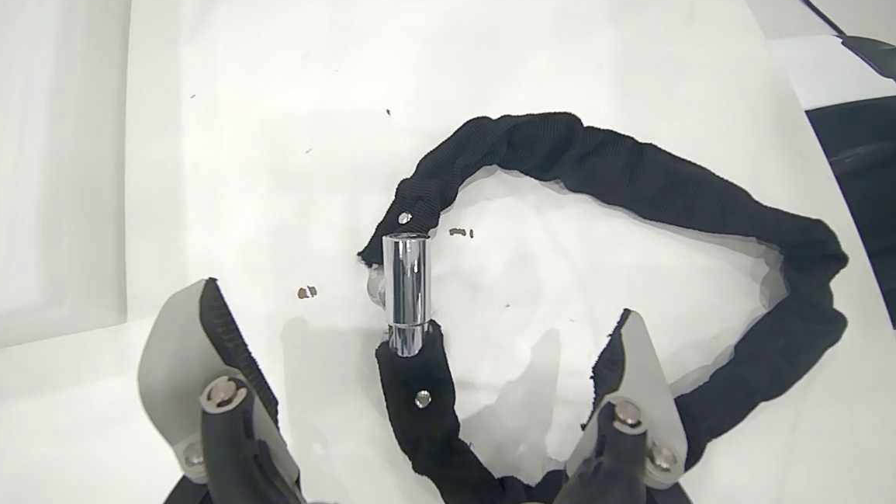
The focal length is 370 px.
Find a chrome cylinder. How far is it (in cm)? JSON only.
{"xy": [406, 251], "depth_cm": 13.5}
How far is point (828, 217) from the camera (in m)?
0.180
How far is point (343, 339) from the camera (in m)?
0.175
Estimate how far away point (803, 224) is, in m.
0.159
